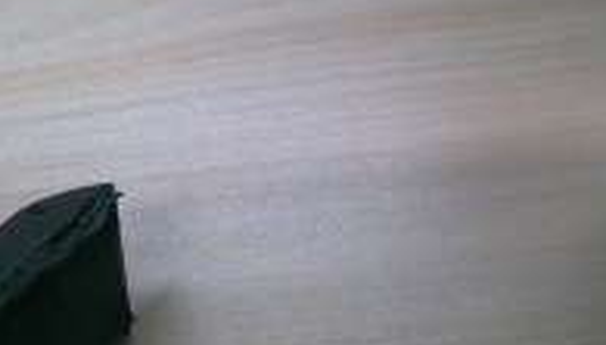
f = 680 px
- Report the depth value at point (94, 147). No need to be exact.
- 0.13 metres, roughly.
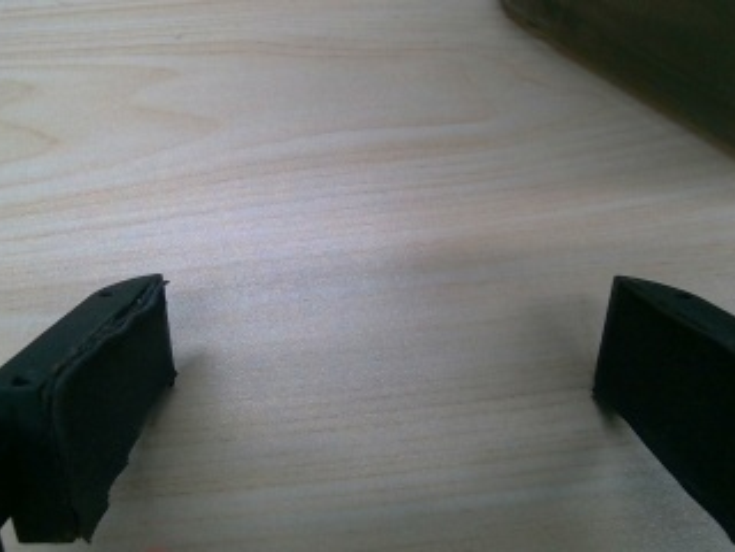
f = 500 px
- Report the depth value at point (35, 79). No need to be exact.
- 0.15 metres, roughly.
